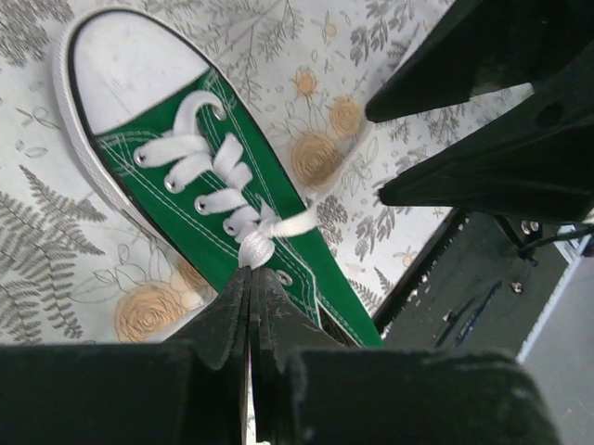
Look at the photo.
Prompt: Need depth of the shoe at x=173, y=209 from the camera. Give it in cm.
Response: 18.8 centimeters, roughly.

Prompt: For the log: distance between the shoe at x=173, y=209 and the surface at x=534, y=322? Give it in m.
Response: Roughly 0.332 meters in a straight line.

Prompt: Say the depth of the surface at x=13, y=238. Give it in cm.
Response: That's 18.9 centimeters.

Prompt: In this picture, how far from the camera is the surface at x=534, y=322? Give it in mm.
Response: The surface at x=534, y=322 sits about 364 millimeters away.

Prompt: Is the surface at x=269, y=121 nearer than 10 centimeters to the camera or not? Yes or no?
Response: No

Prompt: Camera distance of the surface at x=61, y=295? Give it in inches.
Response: Around 7.8 inches.

